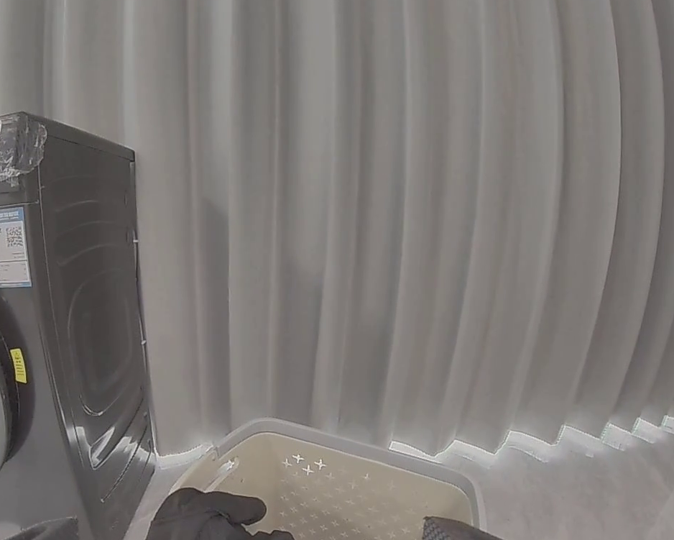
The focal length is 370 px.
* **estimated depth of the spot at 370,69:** 88 centimetres.
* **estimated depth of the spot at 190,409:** 93 centimetres.
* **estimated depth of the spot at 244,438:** 55 centimetres.
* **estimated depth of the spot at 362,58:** 87 centimetres.
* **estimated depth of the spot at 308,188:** 88 centimetres.
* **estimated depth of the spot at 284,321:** 96 centimetres.
